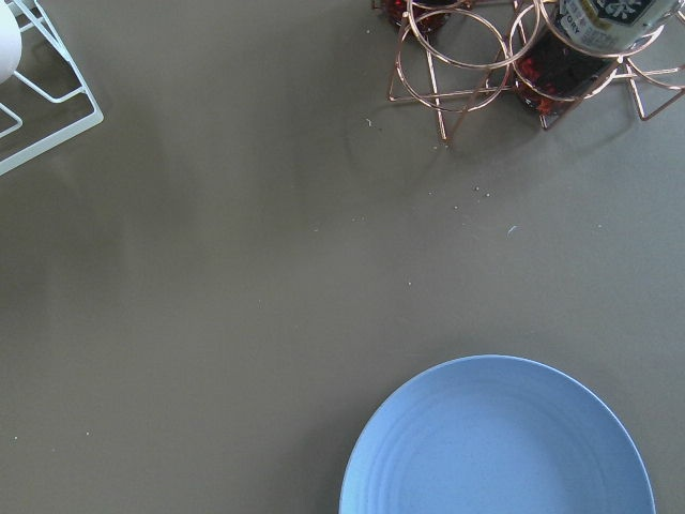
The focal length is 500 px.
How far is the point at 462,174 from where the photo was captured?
43.0 centimetres

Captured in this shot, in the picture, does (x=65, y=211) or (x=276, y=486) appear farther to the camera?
(x=65, y=211)

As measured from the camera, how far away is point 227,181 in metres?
0.423

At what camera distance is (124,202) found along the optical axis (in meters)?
0.417

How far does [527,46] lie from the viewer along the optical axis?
0.348 m

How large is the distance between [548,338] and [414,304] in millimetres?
112

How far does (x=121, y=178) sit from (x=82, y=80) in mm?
95

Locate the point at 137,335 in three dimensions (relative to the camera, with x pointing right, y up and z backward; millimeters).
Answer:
(-164, -60, -396)

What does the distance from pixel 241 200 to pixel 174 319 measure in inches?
4.38

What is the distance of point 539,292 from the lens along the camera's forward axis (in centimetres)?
41.3

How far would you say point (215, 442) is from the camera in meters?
0.383

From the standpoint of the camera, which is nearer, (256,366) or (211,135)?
(256,366)

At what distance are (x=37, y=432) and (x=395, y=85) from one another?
40.7 centimetres

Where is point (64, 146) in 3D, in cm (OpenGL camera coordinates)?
(-23.8, 9.7, -42.5)

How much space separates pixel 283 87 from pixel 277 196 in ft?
0.331

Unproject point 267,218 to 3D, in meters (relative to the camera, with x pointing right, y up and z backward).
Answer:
(-0.064, 0.034, -0.417)

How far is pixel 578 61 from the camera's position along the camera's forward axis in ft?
1.181

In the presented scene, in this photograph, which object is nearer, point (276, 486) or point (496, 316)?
point (276, 486)

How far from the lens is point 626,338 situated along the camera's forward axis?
16.04 inches

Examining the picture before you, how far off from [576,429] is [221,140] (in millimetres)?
370

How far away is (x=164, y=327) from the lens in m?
0.398
